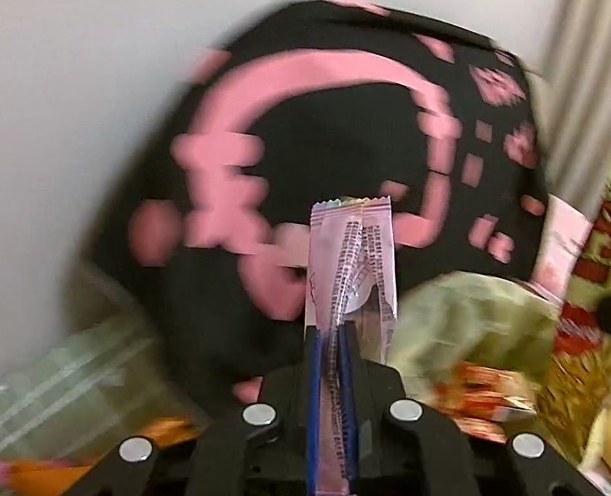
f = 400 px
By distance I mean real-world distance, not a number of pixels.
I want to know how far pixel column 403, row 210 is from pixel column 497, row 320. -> 13.9cm
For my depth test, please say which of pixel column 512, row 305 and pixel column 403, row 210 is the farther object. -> pixel column 403, row 210
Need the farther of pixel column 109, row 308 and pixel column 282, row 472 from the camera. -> pixel column 109, row 308
